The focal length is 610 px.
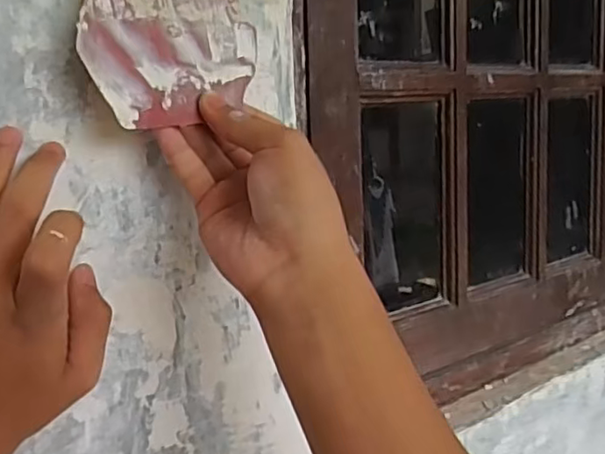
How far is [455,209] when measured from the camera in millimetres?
575

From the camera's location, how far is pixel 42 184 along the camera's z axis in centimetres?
29.2

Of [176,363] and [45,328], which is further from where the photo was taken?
[176,363]

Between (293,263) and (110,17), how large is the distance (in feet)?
0.503

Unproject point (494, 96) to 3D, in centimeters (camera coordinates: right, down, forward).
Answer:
(19.0, -12.9, 59.6)

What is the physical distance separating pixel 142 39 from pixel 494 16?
1.350ft

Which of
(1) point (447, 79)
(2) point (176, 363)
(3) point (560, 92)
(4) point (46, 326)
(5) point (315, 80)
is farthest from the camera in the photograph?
(3) point (560, 92)

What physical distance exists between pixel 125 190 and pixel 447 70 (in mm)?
324

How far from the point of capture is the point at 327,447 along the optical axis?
0.909 ft

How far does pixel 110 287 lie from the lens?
0.350 meters

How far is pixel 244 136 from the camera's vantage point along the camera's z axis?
30.6 centimetres

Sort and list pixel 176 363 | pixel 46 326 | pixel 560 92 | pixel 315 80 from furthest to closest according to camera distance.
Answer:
pixel 560 92
pixel 315 80
pixel 176 363
pixel 46 326

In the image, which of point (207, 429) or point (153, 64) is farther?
point (207, 429)

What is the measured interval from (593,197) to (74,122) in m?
0.623

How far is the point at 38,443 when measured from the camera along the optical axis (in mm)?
337

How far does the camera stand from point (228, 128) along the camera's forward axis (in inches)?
12.21

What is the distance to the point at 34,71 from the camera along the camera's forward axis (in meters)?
0.306

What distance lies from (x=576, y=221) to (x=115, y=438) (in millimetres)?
576

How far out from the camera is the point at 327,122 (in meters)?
0.469

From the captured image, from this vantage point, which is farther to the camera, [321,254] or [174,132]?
[174,132]

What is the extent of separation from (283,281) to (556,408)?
1.611 feet

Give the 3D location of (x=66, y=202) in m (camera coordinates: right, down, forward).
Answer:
(-0.128, -0.014, 0.327)

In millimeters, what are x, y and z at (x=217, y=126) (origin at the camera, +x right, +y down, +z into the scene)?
(-45, -53, 313)
